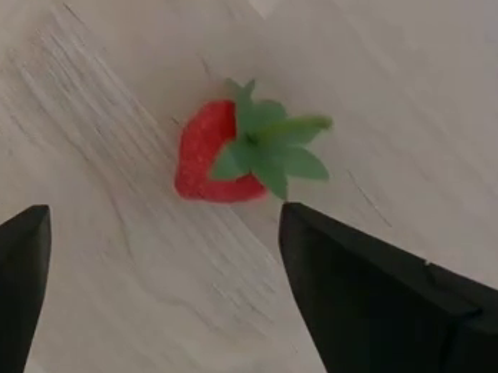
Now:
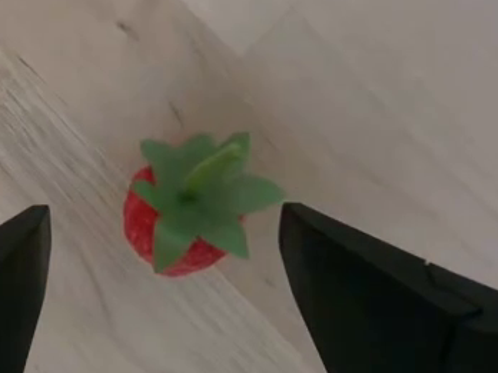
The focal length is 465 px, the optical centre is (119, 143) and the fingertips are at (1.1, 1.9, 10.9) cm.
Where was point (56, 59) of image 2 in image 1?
[99, 9]
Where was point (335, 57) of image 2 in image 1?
[346, 24]
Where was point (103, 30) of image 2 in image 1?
out of view
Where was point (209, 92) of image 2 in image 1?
[235, 46]
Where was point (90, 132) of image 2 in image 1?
[126, 76]
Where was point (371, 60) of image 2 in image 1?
[376, 28]
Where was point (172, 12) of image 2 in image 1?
out of view
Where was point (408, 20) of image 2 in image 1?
out of view
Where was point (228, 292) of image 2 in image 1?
[238, 228]
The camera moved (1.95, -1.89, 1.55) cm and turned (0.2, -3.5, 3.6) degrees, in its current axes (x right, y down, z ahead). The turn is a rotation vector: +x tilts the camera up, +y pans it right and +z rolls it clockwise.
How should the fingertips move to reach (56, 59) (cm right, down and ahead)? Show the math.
Same point in image 1: (99, 9)
Lens distortion: small
With the camera's turn undone = (99, 9) rotated by (-0.2, 3.5, -3.6) degrees = (119, 12)
Shift in x = 119 - 56 = 63 px
Pixels from centre = 119 - 119 = 0 px
Depth = (focal length · move right - pixels from centre · move ahead) / shift = (465 · 1.95 - 0 · 1.55) / 63 = (906.75 - 0) / 63 = 906.75 / 63 = 14.4 cm
Right of the camera = (x - centre x) · depth / focal length = (56 - 119) · 14.4 / 465 = -2.0 cm
Down from the camera = (y - centre y) · depth / focal length = (59 - 143) · 14.4 / 465 = -2.6 cm
Offset = (right, down, depth) - fingertips = (-2.0, -2.6, 14.4) - (1.1, 1.9, 10.9) = (-3.1, -4.5, 3.5) cm
Between the fingers? no
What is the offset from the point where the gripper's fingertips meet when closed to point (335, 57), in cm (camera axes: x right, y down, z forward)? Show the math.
Same point in image 1: (346, 24)
Lens distortion: small
With the camera's turn undone = (346, 24) rotated by (-0.2, 3.5, -3.6) degrees = (374, 7)
Shift in y = 7 - 57 = -50 px
Pixels from centre = 7 - 143 = -136 px
Depth = (focal length · move down - pixels from centre · move ahead) / shift = (465 · (-1.89) - (-136) · 1.55) / (-50) = (-878.85 - (-210.8)) / (-50) = -668.05 / (-50) = 13.4 cm
Right of the camera = (x - centre x) · depth / focal length = (335 - 119) · 13.4 / 465 = 6.2 cm
Down from the camera = (y - centre y) · depth / focal length = (57 - 143) · 13.4 / 465 = -2.5 cm
Offset = (right, down, depth) - fingertips = (6.2, -2.5, 13.4) - (1.1, 1.9, 10.9) = (5.1, -4.4, 2.5) cm
Between the fingers? no
